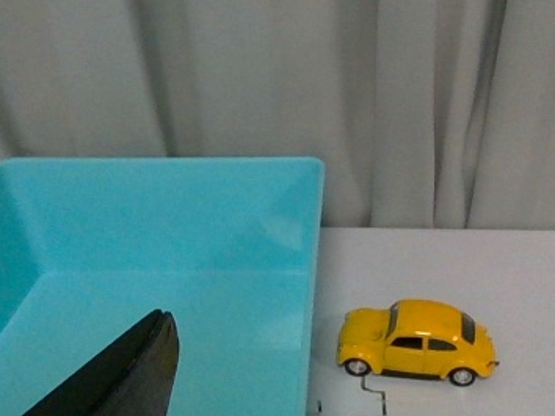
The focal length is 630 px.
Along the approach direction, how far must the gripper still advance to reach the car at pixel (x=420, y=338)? 214 mm
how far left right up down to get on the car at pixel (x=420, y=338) right by 28 mm / down by 211 mm
